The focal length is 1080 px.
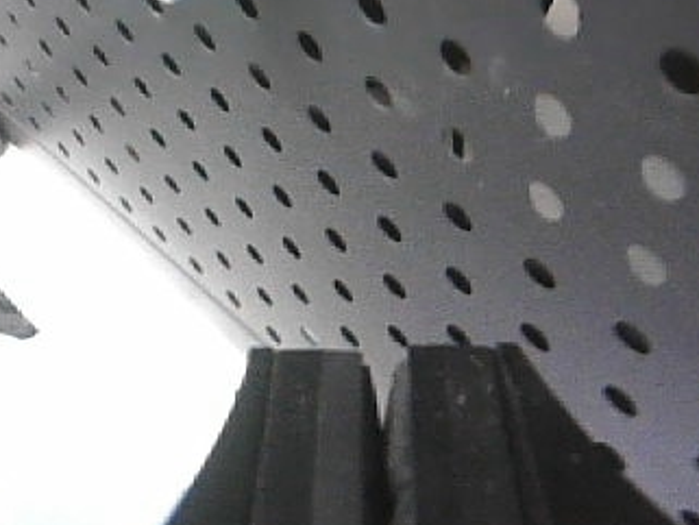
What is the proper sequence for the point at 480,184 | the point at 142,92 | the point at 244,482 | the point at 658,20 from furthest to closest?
the point at 142,92, the point at 480,184, the point at 658,20, the point at 244,482

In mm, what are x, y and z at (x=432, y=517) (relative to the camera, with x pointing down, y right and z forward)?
(19, 6, 84)

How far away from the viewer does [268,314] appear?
0.273 meters

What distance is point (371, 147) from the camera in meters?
0.195

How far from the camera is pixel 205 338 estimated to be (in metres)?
0.316

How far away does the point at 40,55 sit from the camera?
29.2cm

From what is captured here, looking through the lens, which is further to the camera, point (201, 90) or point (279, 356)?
point (201, 90)

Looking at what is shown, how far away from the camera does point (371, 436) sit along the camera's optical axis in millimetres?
97

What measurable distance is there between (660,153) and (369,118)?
6.2 cm

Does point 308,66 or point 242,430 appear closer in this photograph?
point 242,430

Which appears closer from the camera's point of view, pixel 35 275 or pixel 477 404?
pixel 477 404

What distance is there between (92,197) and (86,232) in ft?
0.076

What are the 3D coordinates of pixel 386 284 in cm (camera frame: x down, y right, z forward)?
(0.4, 0.7, 21.8)

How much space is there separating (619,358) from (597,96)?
0.048 meters

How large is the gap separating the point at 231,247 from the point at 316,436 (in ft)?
0.572

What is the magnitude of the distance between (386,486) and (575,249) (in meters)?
0.083

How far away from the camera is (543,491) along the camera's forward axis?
0.281ft

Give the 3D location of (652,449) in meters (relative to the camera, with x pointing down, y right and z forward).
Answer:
(0.030, 0.049, 0.180)

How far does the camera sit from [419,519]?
0.274 feet

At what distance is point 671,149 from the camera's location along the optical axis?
0.139m

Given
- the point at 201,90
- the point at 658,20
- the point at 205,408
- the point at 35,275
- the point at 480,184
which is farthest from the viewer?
the point at 35,275

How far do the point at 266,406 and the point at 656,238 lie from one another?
0.239 feet

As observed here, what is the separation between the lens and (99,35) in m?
0.256
